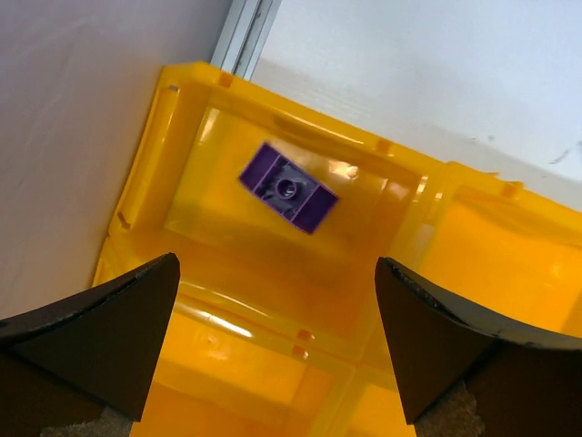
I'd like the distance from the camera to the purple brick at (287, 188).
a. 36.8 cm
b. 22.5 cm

b.

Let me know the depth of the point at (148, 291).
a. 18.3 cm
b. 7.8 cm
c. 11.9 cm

c.

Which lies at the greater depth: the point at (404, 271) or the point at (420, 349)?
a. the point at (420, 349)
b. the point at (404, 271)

b.

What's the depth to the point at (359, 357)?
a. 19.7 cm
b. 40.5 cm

a.

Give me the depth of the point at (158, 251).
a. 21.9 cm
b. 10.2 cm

a.

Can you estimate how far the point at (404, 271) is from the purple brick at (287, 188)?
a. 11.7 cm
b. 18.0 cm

a.

